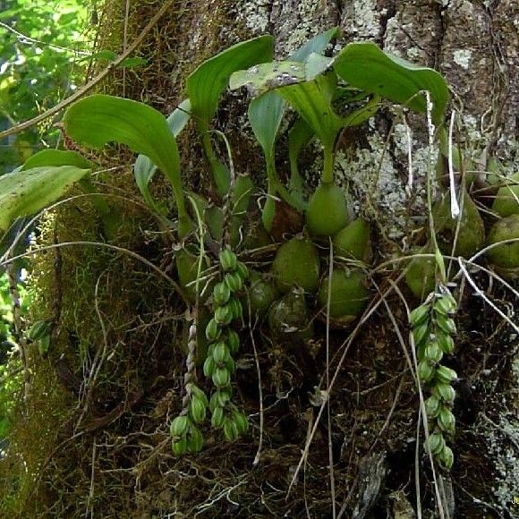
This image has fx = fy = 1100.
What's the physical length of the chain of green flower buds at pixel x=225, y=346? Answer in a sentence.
It measures roughly 4.6 inches.
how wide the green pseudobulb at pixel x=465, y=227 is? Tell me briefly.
Just about 1.2 inches.
